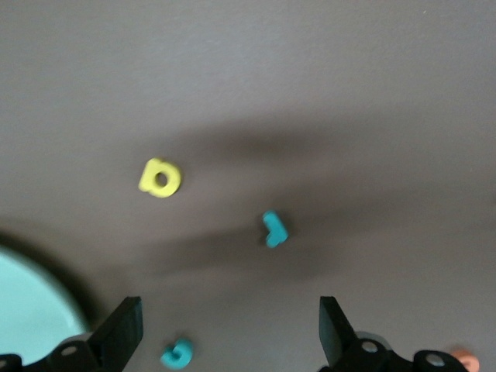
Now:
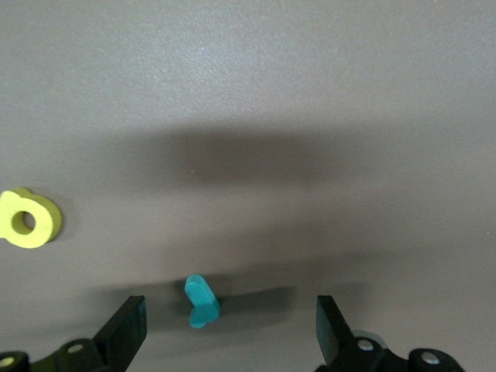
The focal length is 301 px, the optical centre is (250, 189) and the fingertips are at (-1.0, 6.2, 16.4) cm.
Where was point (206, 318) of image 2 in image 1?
[279, 239]
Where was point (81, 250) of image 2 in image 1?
[195, 198]
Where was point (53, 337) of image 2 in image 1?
[180, 252]
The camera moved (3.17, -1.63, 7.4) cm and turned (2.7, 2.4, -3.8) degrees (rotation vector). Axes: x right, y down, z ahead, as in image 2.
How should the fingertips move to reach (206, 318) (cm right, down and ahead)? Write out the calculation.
Same point in image 1: (279, 239)
Lens distortion: small
Without the rotation = (279, 239) rotated by (-2.7, -2.4, 3.8) degrees = (263, 255)
Shift in y = 255 − 318 = -63 px
Pixels from centre = 255 − 189 = 66 px
Depth = (focal length × move down − pixels from centre × move ahead) / shift = (301 × (-1.63) − 66 × 7.4) / (-63) = (-490.63 − 488.4) / (-63) = -979.03 / (-63) = 15.5 cm
Right of the camera = (x − centre x) × depth / focal length = (206 − 250) × 15.5 / 301 = -2.3 cm
Down from the camera = (y − centre y) × depth / focal length = (318 − 189) × 15.5 / 301 = 6.6 cm
Offset = (right, down, depth) − fingertips = (-2.3, 6.6, 15.5) − (-1.0, 6.2, 16.4) = (-1.3, 0.4, -0.9) cm
Between the fingers? yes
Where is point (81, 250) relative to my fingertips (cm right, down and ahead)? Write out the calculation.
Same point in image 1: (195, 198)
Lens distortion: small
Without the rotation = (195, 198) rotated by (-2.7, -2.4, 3.8) degrees = (181, 208)
Shift in x = 181 − 81 = 100 px
Pixels from centre = 181 − 250 = -69 px
Depth = (focal length × move right − pixels from centre × move ahead) / shift = (301 × 3.17 − (-69) × 7.4) / 100 = (954.17 − (-510.6)) / 100 = 1464.77 / 100 = 14.6 cm
Right of the camera = (x − centre x) × depth / focal length = (81 − 250) × 14.6 / 301 = -8.2 cm
Down from the camera = (y − centre y) × depth / focal length = (250 − 189) × 14.6 / 301 = 3.0 cm
Offset = (right, down, depth) − fingertips = (-8.2, 3.0, 14.6) − (-1.0, 6.2, 16.4) = (-7.2, -3.2, -1.8) cm
Between the fingers? no
